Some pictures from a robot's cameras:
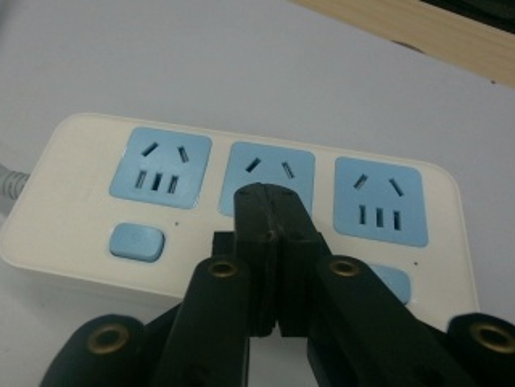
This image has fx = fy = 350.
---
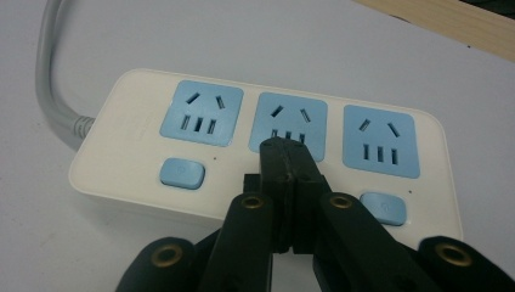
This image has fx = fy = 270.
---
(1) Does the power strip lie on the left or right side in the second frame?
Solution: left
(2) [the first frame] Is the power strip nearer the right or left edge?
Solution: left
